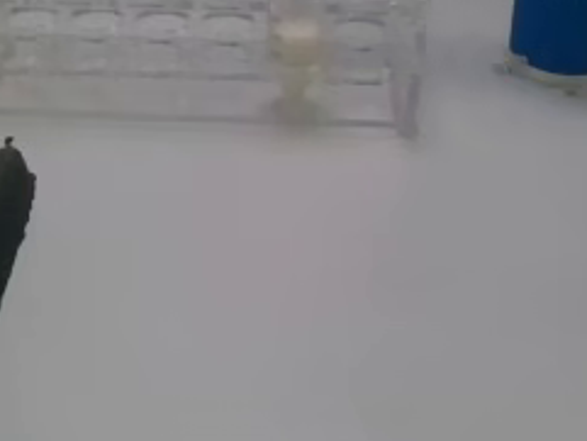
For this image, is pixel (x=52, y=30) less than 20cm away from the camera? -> Nope.
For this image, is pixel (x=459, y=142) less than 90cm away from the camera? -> Yep.
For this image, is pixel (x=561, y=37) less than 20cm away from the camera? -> Nope.
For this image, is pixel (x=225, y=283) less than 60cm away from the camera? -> Yep.
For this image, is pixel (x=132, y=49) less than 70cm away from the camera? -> Yep.
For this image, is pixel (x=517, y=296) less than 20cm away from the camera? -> Nope.
